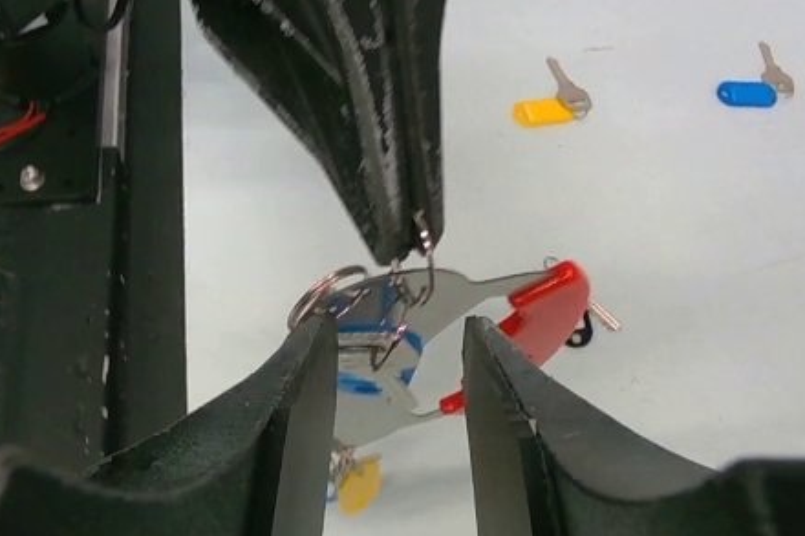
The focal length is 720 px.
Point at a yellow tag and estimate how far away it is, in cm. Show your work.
Pixel: (357, 493)
Endpoints: (341, 506), (379, 468)
Span in the image = sqrt((379 - 341)^2 + (506 - 468)^2) = 54 px
Physical span ≈ 2.8 cm
Distance = focal length * physical span / span in the image = 720 * 2.8 / 54 = 37.3 cm
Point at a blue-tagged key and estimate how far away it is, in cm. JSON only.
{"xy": [740, 94], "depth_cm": 54.0}
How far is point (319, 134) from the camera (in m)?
0.152
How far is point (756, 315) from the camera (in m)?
0.451
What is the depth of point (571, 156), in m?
0.498
